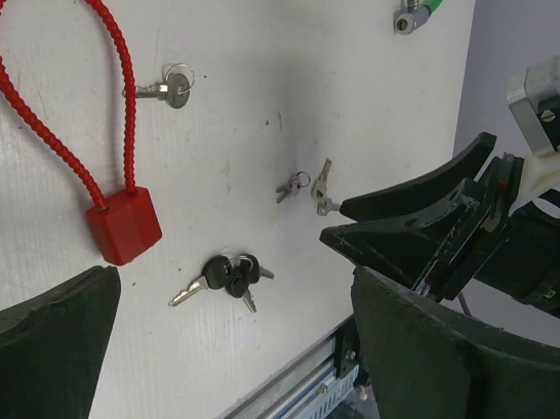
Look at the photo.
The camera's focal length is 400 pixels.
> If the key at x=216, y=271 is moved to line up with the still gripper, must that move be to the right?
yep
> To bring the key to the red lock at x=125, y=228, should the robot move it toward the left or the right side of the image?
left
